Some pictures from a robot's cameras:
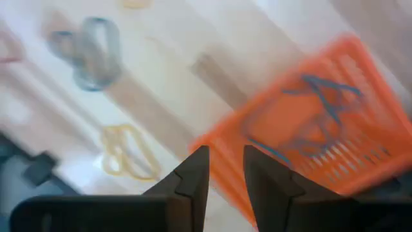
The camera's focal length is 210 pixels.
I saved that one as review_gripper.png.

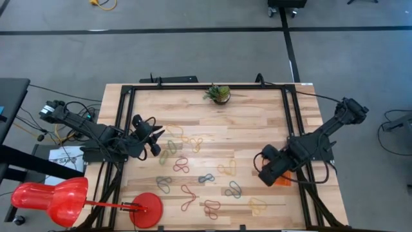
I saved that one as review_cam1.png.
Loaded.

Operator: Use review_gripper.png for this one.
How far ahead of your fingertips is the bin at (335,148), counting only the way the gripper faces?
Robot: 0.099 m
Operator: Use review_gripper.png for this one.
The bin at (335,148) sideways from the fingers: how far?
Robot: Right: 0.124 m
